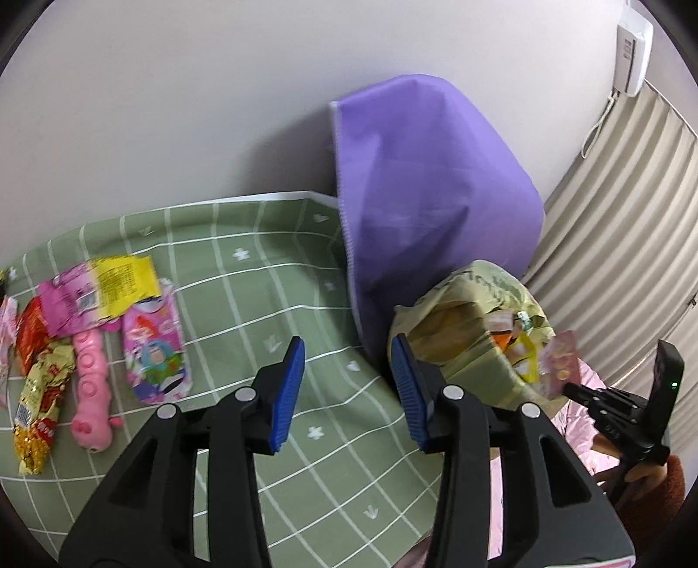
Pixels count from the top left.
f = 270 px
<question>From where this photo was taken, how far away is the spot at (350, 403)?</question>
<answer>Around 9.8 in</answer>
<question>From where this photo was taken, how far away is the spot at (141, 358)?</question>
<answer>Around 7.0 in</answer>
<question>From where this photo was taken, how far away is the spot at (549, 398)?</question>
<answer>Around 8.6 in</answer>
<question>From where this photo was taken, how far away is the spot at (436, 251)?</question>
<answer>Around 13.6 in</answer>
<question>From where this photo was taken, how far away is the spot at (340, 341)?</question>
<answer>Around 11.3 in</answer>
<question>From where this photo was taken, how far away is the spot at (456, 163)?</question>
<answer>Around 11.7 in</answer>
